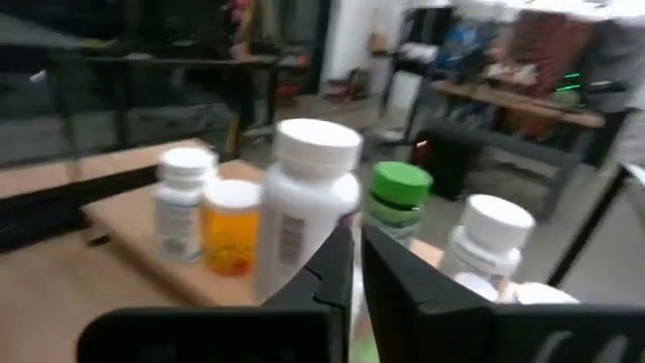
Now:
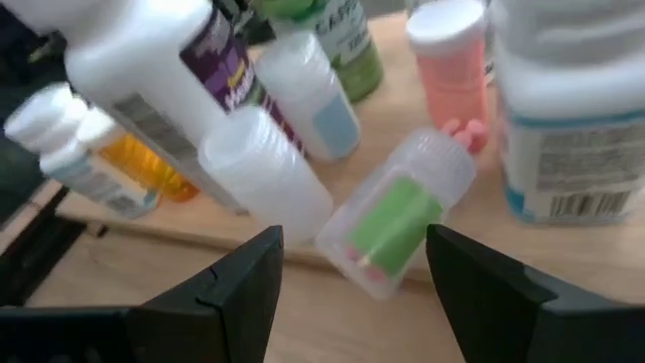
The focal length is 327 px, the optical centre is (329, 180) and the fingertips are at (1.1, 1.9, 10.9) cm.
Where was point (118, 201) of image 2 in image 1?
[174, 243]
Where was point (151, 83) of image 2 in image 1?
[315, 221]
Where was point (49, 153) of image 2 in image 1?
[172, 188]
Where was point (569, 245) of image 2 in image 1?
out of view
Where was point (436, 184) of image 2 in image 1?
out of view
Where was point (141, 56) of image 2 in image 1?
[323, 207]
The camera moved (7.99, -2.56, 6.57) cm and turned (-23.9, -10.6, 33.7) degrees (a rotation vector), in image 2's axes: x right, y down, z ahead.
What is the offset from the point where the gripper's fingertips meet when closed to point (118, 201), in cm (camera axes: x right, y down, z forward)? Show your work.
Match in image 1: (174, 243)
Lens distortion: small
Corrected for the turn = (174, 243) rotated by (23.9, 10.6, -33.7) degrees = (262, 165)
Parallax in x = 262 - 118 = 144 px
Pixels from centre = 262 - 329 = -67 px
Depth = (focal length * move right - pixels from centre * move ahead) / parallax = (327 * 7.99 - (-67) * 6.57) / 144 = (2612.73 - (-440.19)) / 144 = 3052.92 / 144 = 21.2 cm
Right of the camera ≈ -13.9 cm
Down from the camera ≈ 1.3 cm
From the fingertips = (right, down, depth) - fingertips = (-13.9, 1.3, 21.2) - (1.1, 1.9, 10.9) = (-15.0, -0.6, 10.3) cm
Between the fingers? no
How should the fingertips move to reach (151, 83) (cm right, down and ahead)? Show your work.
Match in image 1: (315, 221)
Lens distortion: small
Corrected for the turn = (315, 221) rotated by (23.9, 10.6, -33.7) degrees = (359, 72)
Parallax in x = 359 - 151 = 208 px
Pixels from centre = 359 - 329 = 30 px
Depth = (focal length * move right - pixels from centre * move ahead) / parallax = (327 * 7.99 - 30 * 6.57) / 208 = (2612.73 - 197.1) / 208 = 2415.63 / 208 = 11.6 cm
Right of the camera = (x - centre x) * depth / focal length = (151 - 329) * 11.6 / 327 = -6.3 cm
Down from the camera = (y - centre y) * depth / focal length = (83 - 180) * 11.6 / 327 = -3.4 cm
From the fingertips = (right, down, depth) - fingertips = (-6.3, -3.4, 11.6) - (1.1, 1.9, 10.9) = (-7.4, -5.3, 0.7) cm
Between the fingers? no
